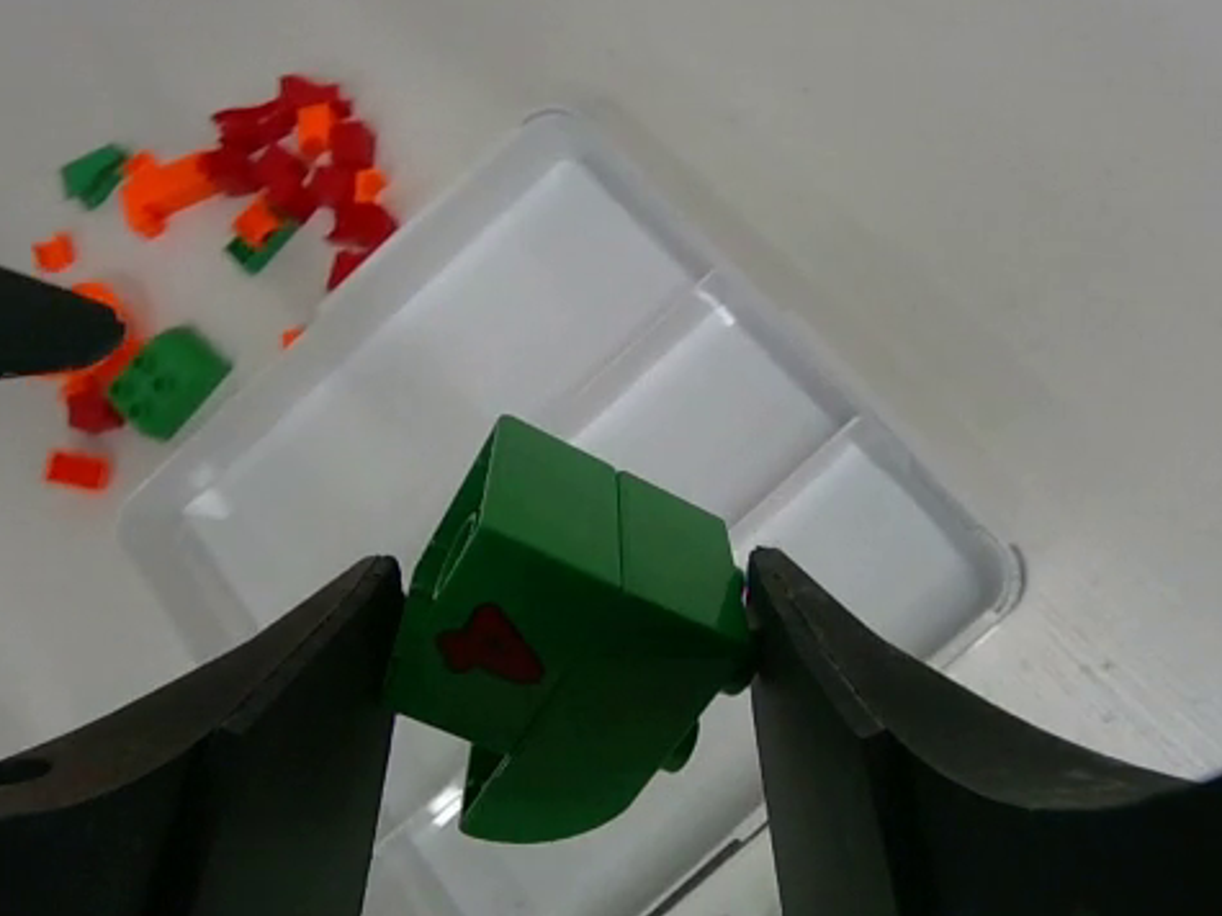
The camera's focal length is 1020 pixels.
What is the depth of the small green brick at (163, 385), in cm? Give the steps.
Actual size ≈ 5.1 cm
Edges: (127, 421), (208, 341)
Size in the image = sqrt((208 - 127)^2 + (421 - 341)^2) = 114 px
Distance from the camera = focal length * actual size / size in the image = 1020 * 5.1 / 114 = 45.6 cm
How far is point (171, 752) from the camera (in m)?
0.078
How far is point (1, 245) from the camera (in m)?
0.519
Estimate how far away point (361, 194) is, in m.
0.466
